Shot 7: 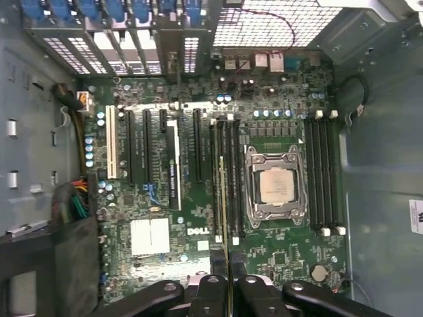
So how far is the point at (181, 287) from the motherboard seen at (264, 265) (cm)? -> 25.0
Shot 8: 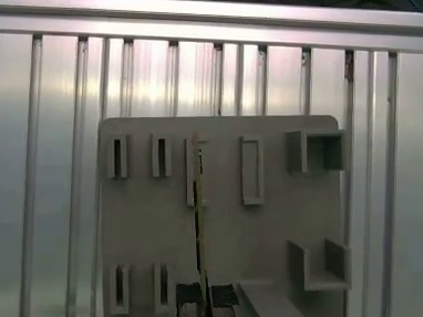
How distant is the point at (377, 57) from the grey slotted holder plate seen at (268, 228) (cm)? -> 18.5
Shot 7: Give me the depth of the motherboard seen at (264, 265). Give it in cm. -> 32.9
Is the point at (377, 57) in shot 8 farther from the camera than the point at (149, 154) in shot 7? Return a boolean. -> true
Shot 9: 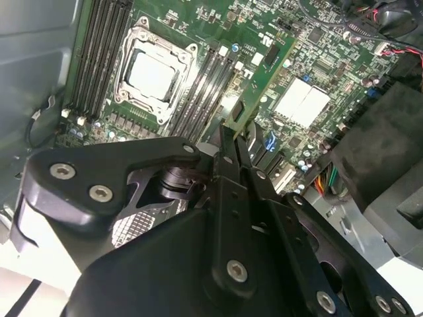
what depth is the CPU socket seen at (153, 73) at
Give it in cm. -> 28.4
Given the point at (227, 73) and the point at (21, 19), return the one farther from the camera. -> point at (227, 73)
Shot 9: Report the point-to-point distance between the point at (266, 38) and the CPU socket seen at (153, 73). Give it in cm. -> 12.4
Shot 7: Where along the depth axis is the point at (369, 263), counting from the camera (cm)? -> 30.0
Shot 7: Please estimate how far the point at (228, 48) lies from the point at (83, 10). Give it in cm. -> 15.6
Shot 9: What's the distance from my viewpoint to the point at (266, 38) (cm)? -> 26.2
